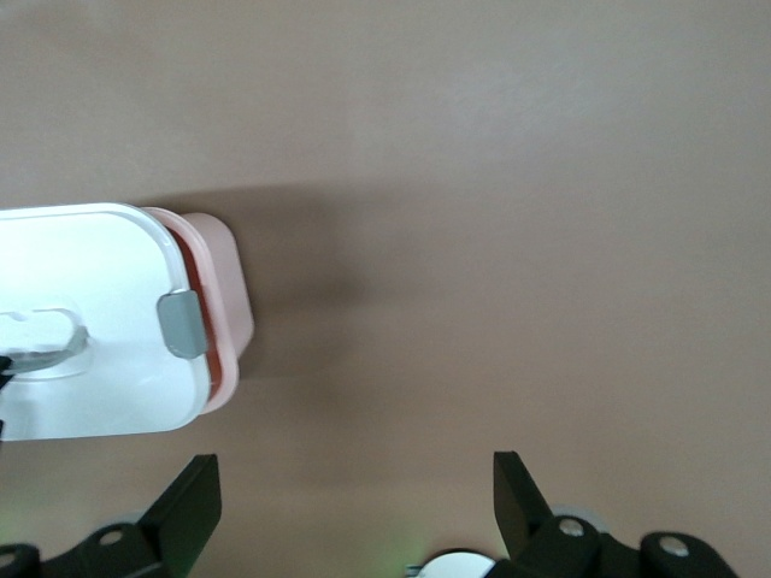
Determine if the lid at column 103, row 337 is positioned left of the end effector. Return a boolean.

true

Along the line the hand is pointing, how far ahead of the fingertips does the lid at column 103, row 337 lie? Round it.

11 inches

